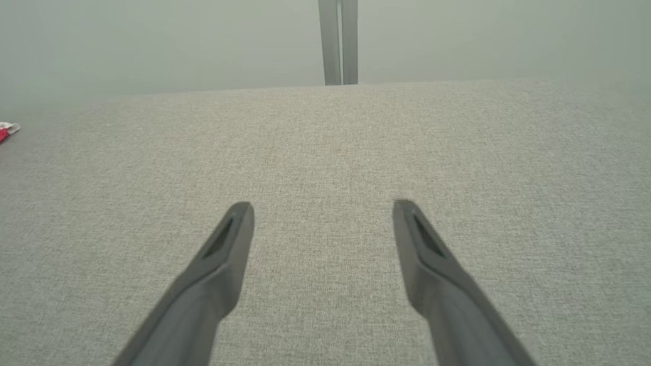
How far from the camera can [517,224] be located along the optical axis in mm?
257

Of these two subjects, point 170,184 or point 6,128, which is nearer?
point 170,184

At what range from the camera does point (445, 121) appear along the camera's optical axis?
0.371m

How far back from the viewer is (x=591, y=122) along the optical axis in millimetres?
359

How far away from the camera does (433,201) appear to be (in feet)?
0.912

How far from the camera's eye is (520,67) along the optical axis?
733mm

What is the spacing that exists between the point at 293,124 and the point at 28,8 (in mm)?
771

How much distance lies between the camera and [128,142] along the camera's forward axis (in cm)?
37.9

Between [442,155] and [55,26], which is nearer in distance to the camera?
[442,155]

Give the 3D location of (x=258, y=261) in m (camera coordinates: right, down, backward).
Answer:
(-0.047, 0.055, -0.243)

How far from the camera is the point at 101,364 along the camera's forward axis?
201 millimetres

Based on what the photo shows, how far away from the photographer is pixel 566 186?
0.936 feet

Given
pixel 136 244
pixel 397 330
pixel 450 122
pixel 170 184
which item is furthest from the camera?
pixel 450 122

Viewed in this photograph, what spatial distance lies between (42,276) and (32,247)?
39 millimetres

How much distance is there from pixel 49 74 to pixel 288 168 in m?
0.852

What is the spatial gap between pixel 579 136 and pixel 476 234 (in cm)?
18.0

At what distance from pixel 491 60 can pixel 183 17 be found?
64.5 cm

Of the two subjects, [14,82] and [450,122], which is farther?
[14,82]

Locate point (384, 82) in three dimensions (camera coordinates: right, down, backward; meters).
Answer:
(0.132, -0.224, -0.784)

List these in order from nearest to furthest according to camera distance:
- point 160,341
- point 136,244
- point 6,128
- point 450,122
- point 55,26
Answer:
1. point 160,341
2. point 136,244
3. point 450,122
4. point 6,128
5. point 55,26

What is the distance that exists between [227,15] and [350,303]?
68.3cm

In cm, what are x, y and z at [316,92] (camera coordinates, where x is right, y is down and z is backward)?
(-1.2, -12.2, -47.0)

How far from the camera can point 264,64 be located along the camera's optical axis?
0.771 m
